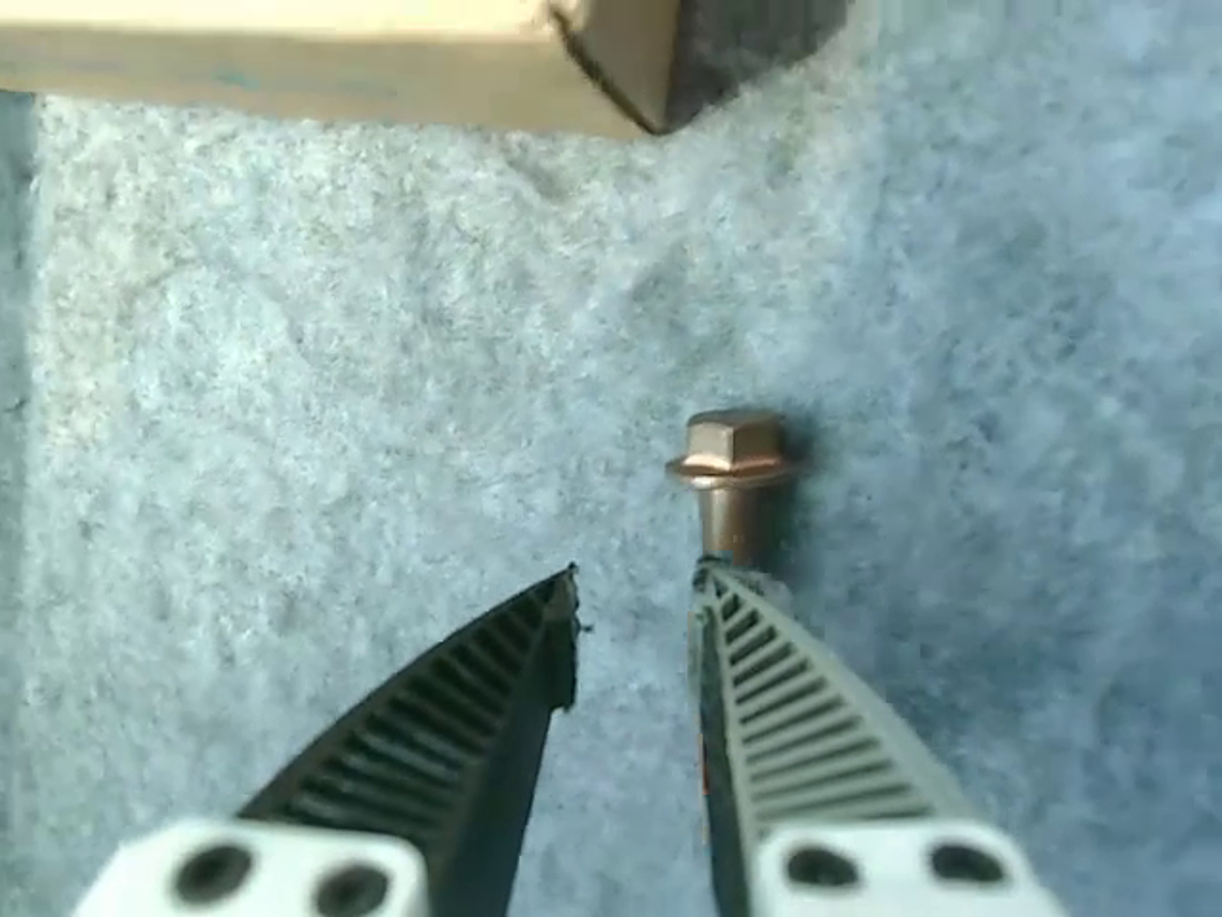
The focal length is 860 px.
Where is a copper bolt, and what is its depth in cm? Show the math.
Position in the image: (736, 459)
Opposite edges: (702, 547), (753, 411)
Size in the image = sqrt((753 - 702)^2 + (547 - 411)^2) = 145 px
Actual size: about 2.3 cm
Depth = focal length * actual size / size in the image = 860 * 2.3 / 145 = 13.6 cm
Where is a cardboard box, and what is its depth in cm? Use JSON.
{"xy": [531, 65], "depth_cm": 9.9}
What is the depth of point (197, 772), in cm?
18.6
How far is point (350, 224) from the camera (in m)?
0.156
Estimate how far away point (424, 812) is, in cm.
8.3
